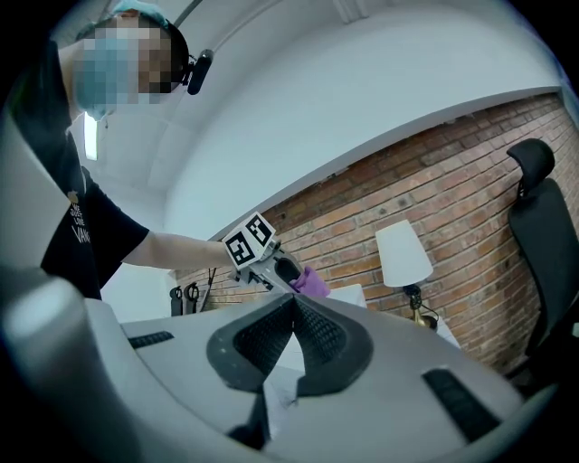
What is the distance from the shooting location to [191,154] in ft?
4.91

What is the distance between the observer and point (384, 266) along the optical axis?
370mm

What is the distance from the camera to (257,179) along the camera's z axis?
2.233 feet

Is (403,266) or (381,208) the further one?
(381,208)

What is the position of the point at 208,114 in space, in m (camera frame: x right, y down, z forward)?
(-1.073, -1.455, 1.288)

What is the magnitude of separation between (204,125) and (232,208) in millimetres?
1641

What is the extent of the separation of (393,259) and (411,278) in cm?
7.4

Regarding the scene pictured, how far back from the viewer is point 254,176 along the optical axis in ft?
2.28

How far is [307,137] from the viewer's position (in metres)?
0.54

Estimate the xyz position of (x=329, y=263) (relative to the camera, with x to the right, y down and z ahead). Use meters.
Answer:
(0.168, 0.161, 0.584)

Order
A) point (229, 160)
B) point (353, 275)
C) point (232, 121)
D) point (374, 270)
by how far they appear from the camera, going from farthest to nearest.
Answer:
point (232, 121), point (229, 160), point (353, 275), point (374, 270)

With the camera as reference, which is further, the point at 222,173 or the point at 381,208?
the point at 222,173

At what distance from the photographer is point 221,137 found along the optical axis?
3.324 ft

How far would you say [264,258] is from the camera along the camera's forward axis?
0.25 metres

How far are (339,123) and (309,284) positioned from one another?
0.60 meters

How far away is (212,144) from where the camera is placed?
111.0 centimetres

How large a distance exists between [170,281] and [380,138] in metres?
3.10
